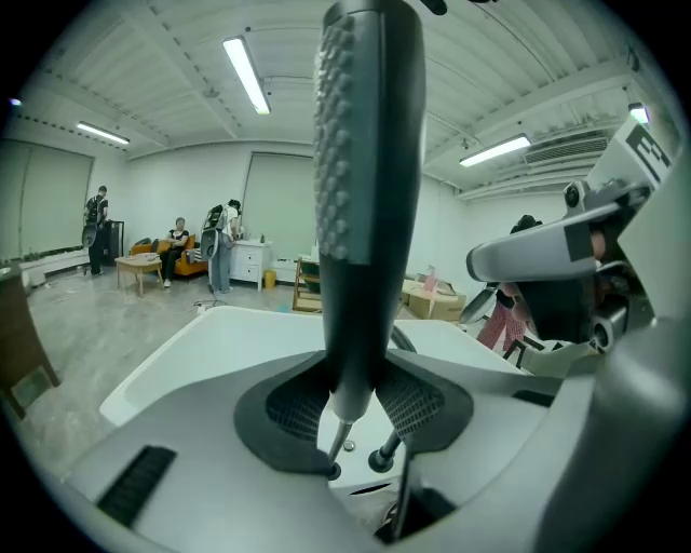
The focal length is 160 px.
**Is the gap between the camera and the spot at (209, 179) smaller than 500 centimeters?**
Yes

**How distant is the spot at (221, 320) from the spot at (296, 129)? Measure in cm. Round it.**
309 centimeters

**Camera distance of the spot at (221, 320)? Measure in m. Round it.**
0.71 meters

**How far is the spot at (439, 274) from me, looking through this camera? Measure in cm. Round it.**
342 centimeters

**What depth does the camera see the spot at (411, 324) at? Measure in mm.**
950 millimeters

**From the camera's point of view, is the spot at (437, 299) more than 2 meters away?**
No

